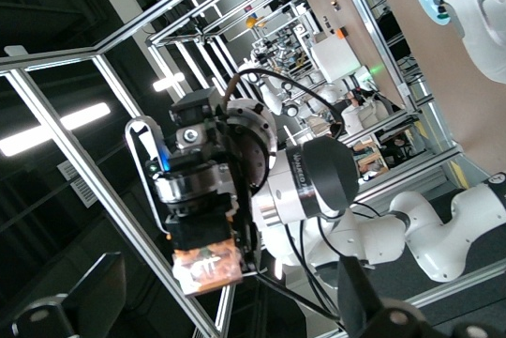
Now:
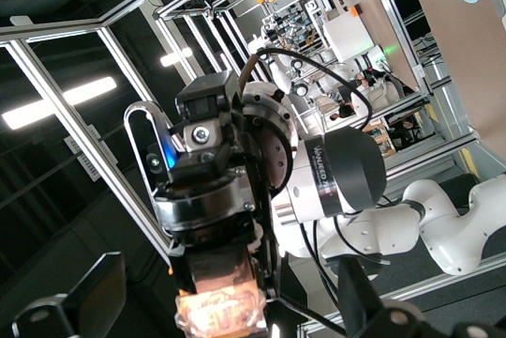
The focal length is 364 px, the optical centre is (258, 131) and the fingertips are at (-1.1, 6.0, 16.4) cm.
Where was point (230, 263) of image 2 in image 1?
[213, 228]
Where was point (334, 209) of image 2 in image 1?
[313, 210]
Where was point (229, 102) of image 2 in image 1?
[212, 111]
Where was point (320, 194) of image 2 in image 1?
[301, 196]
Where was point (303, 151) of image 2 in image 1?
[283, 158]
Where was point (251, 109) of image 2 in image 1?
[234, 120]
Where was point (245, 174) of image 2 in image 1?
[227, 169]
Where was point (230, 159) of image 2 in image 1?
[215, 156]
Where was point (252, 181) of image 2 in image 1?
[234, 176]
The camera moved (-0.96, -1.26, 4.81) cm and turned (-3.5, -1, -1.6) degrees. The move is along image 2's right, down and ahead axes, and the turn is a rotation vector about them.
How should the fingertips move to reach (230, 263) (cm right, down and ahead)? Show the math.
Same point in image 1: (213, 228)
Lens distortion: small
With the camera's turn undone = (213, 228) rotated by (3.5, 1, 1.6) degrees = (218, 203)
Parallax in y = 203 - 263 = -60 px
Pixels from centre = 203 - 131 = 72 px
Depth = (focal length × move down - pixels from centre × move ahead) / parallax = (364 × (-1.26) - 72 × 4.81) / (-60) = (-458.64 - 346.32) / (-60) = -804.96 / (-60) = 13.4 cm
Right of the camera = (x - centre x) × depth / focal length = (230 - 258) × 13.4 / 364 = -1.0 cm
Down from the camera = (y - centre y) × depth / focal length = (263 - 131) × 13.4 / 364 = 4.9 cm
Offset = (right, down, depth) - fingertips = (-1.0, 4.9, 13.4) - (-1.1, 6.0, 16.4) = (0.1, -1.1, -3.0) cm
If I closed now, would that point be between the fingertips? maybe
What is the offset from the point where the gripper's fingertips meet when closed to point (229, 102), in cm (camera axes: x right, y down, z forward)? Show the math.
Same point in image 1: (212, 111)
Lens distortion: small
With the camera's turn undone = (212, 111) rotated by (3.5, 1, 1.6) degrees = (219, 87)
Parallax in y = 87 - 102 = -15 px
Pixels from centre = 87 - 131 = -44 px
Depth = (focal length × move down - pixels from centre × move ahead) / parallax = (364 × (-1.26) - (-44) × 4.81) / (-15) = (-458.64 - (-211.64)) / (-15) = -247 / (-15) = 16.5 cm
Right of the camera = (x - centre x) × depth / focal length = (229 - 258) × 16.5 / 364 = -1.3 cm
Down from the camera = (y - centre y) × depth / focal length = (102 - 131) × 16.5 / 364 = -1.3 cm
Offset = (right, down, depth) - fingertips = (-1.3, -1.3, 16.5) - (-1.1, 6.0, 16.4) = (-0.2, -7.3, 0.1) cm
If I closed now, would that point be between the fingertips? no
